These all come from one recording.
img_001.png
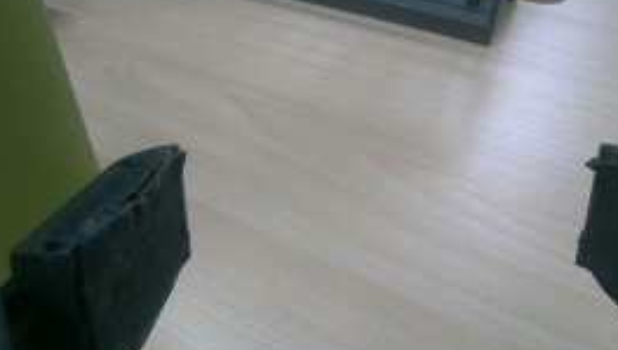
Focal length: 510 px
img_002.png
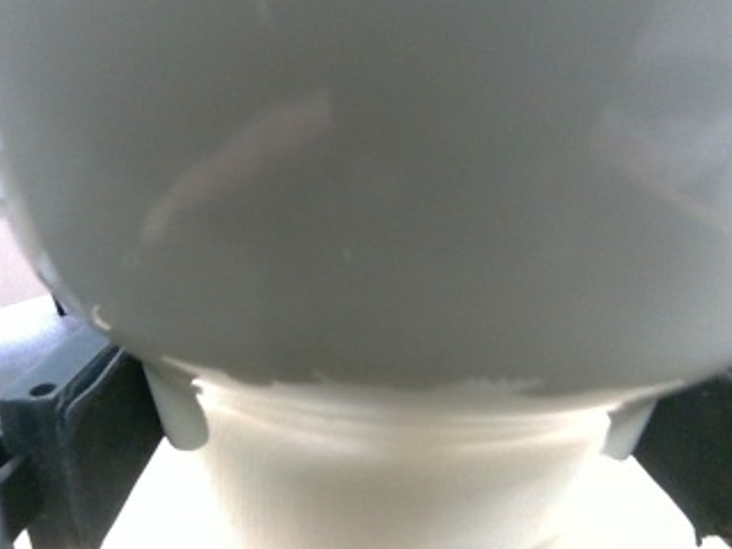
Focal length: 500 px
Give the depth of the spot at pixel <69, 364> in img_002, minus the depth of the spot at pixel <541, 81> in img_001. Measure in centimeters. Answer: -21.7 centimetres
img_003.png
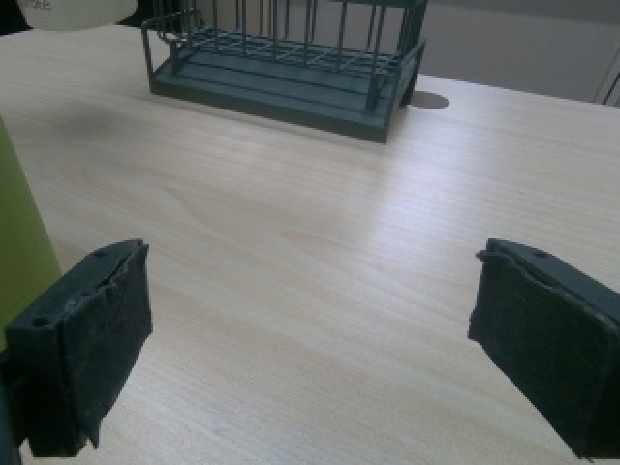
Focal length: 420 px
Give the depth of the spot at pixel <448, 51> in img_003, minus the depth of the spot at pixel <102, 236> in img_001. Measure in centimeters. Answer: 143.6 centimetres
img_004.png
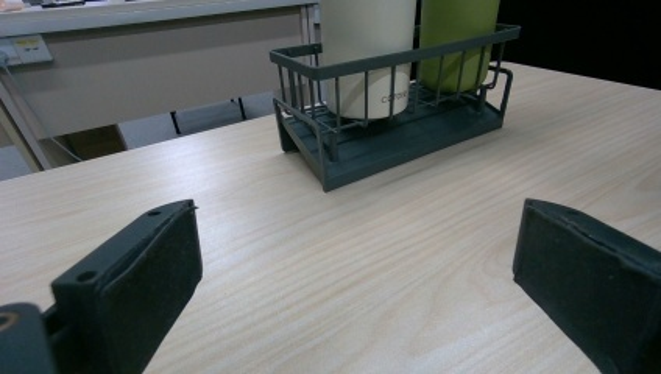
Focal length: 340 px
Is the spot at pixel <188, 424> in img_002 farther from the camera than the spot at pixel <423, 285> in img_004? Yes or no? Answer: No
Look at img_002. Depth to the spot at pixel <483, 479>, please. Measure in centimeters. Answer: 7.0 centimetres
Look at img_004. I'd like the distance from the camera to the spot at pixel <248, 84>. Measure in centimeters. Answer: 155.7 centimetres
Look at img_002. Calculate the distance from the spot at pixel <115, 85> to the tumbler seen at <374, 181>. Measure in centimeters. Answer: 2.5 centimetres
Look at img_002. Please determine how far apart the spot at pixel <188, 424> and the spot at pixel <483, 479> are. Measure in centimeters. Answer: 4.5 centimetres
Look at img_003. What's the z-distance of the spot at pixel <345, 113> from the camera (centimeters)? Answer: 33.8 centimetres
